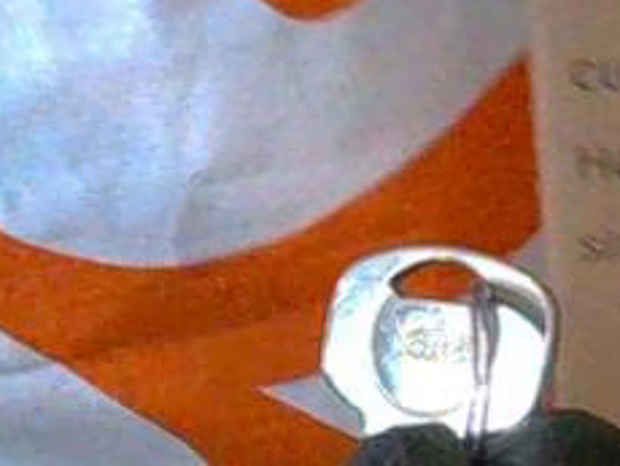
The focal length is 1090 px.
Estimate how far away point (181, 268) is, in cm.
20.9
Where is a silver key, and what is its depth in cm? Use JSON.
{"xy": [413, 362], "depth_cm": 10.1}
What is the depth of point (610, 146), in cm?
15.0
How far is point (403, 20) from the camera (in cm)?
18.9
